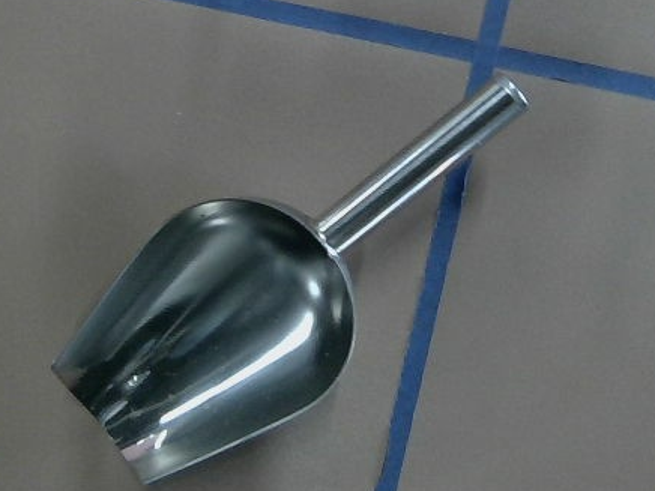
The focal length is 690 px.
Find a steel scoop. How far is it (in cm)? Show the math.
Location: (220, 334)
Opposite edges: (100, 425), (518, 89)
Size in pixels = √((518 - 100)² + (425 - 89)²) = 536 px
Physical size ≈ 23.0 cm
Depth = focal length · physical size / size in pixels = 690 · 23.0 / 536 = 29.6 cm
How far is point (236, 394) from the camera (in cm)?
30.0
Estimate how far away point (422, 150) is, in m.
0.27
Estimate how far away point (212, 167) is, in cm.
32.6
